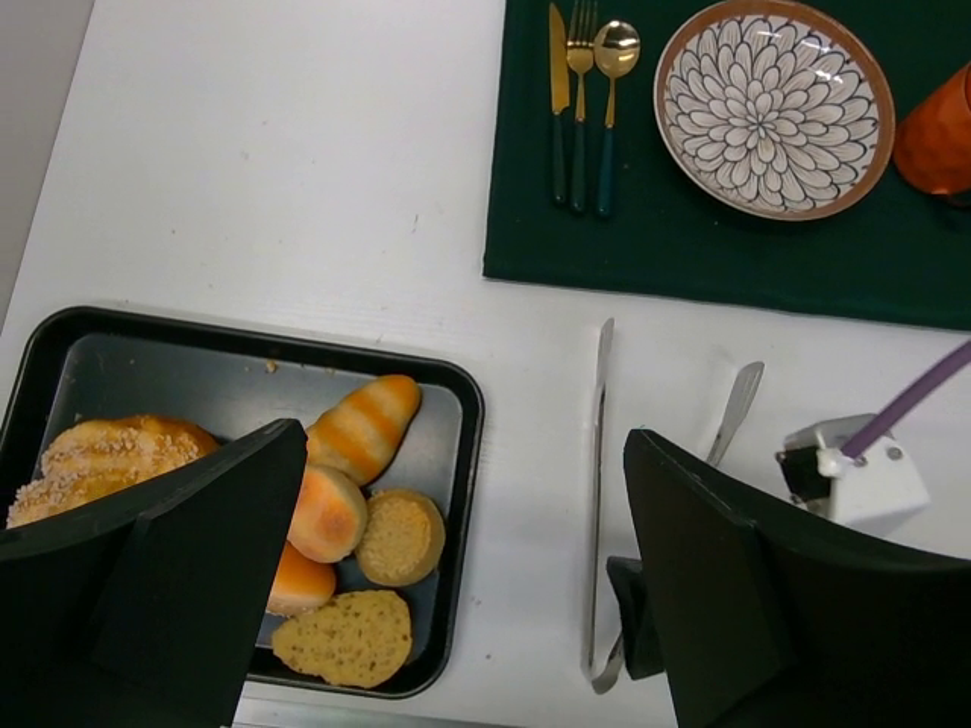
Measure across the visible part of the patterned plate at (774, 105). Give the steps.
Physical size ≈ 20.2 cm
Opposite edges: (656, 109), (892, 109)
Apparent size = 892 - 656 = 236 px
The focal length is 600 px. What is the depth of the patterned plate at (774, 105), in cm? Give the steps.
Distance = focal length × physical size / apparent size = 600 × 20.2 / 236 = 51.4 cm
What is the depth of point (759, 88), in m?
0.518
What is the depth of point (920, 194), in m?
0.514
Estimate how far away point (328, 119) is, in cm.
50.5
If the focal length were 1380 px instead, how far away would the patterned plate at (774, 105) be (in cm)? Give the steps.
Distance = focal length × physical size / apparent size = 1380 × 20.2 / 236 = 118.1 cm
